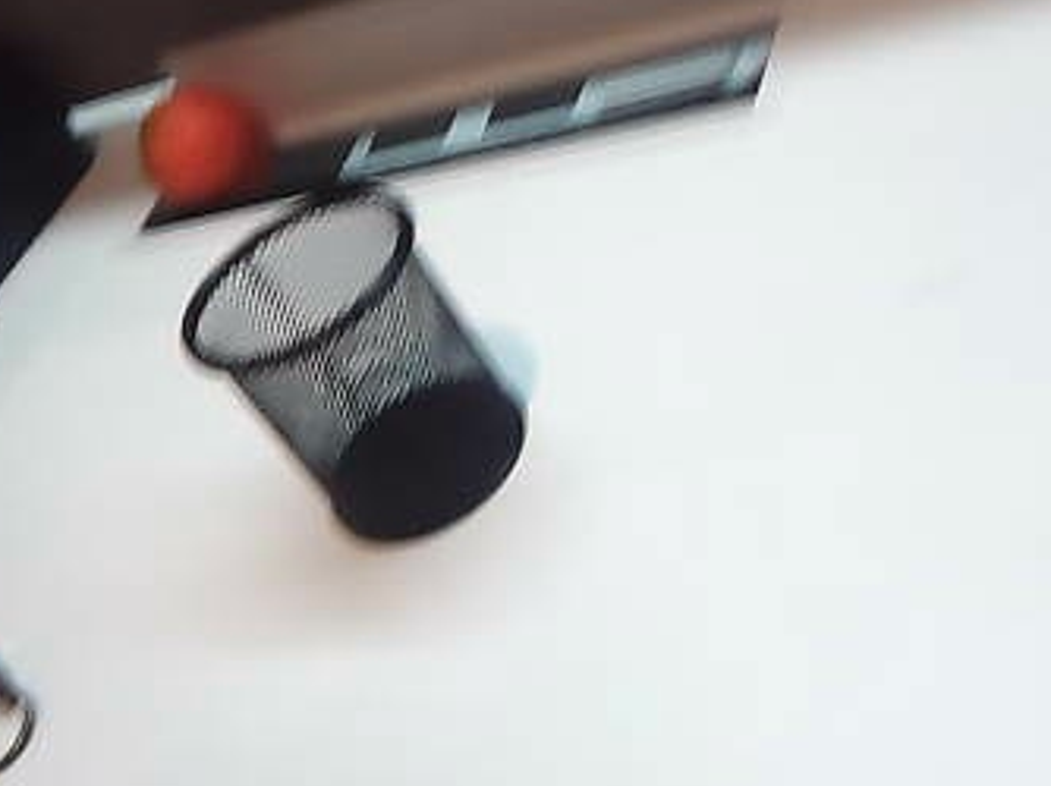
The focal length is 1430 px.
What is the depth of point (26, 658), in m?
0.570
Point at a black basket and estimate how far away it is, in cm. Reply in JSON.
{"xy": [432, 407], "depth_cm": 50.2}
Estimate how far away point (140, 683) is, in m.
0.526
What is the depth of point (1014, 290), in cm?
46.6
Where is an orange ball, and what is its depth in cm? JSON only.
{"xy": [209, 152], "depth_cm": 78.0}
